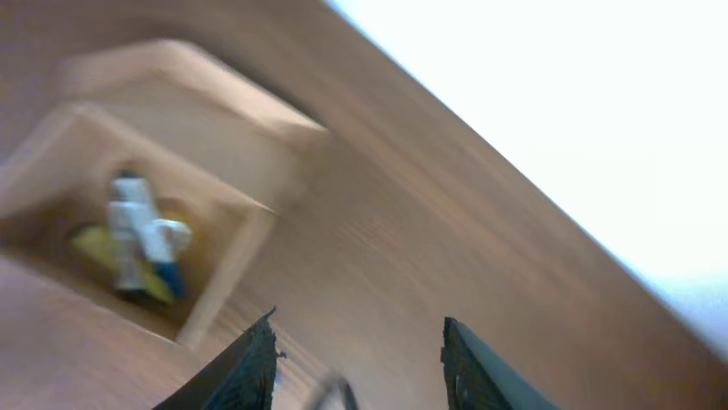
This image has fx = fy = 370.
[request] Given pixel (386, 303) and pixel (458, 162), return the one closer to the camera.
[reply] pixel (386, 303)
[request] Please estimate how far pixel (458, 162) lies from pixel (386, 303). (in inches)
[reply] 9.0
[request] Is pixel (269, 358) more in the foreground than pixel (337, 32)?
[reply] Yep.
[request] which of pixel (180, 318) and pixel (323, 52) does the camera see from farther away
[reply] pixel (323, 52)
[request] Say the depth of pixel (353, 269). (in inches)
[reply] 18.1
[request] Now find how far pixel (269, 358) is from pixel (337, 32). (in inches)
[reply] 20.3
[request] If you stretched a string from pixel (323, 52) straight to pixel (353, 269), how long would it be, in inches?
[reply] 11.7
